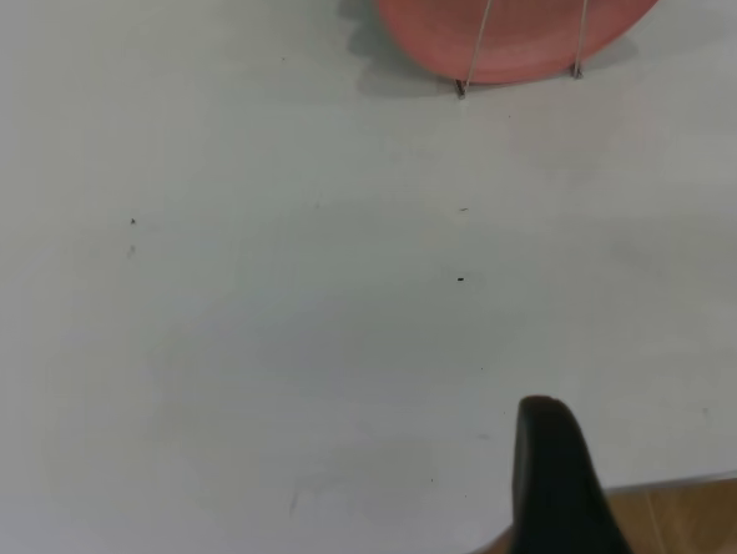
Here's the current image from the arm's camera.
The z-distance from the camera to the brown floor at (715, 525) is 0.404 metres.
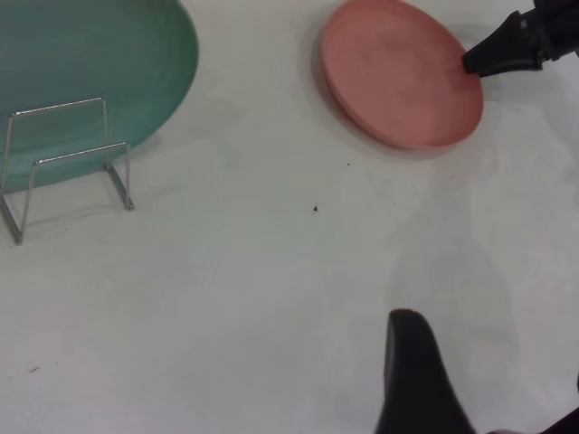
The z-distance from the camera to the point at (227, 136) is 0.515 metres.
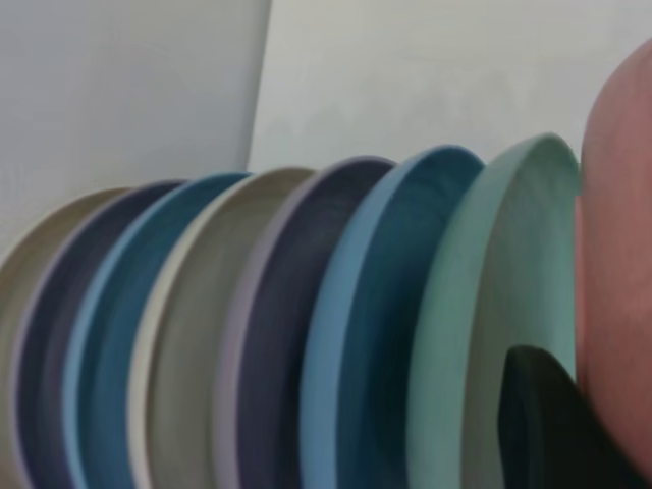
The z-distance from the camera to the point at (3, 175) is 0.366 metres.
